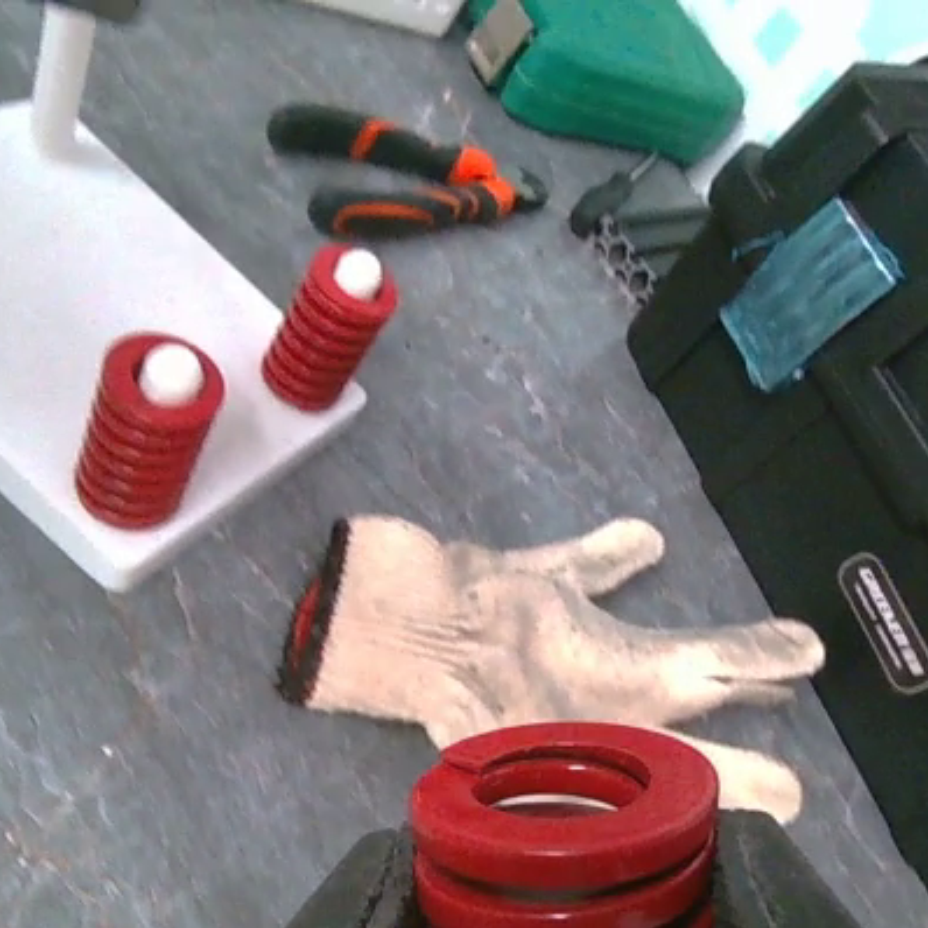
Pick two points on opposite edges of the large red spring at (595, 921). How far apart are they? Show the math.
True size ≈ 2.6 cm
Edge pixels: (427, 921), (712, 921)
Apparent size = 712 - 427 = 285 px
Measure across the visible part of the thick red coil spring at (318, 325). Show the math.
True size ≈ 2.8 cm
Edge pixels: (290, 307), (365, 355)
Apparent size = √((365 - 290)² + (355 - 307)²) = 89 px
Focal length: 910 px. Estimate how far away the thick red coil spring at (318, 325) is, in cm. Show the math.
Depth = focal length · true size / apparent size = 910 · 2.8 / 89 = 28.6 cm
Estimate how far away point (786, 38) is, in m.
0.586
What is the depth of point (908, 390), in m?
0.347
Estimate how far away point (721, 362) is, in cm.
41.6
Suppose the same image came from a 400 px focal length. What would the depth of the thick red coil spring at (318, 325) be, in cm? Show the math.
Depth = focal length · true size / apparent size = 400 · 2.8 / 89 = 12.6 cm
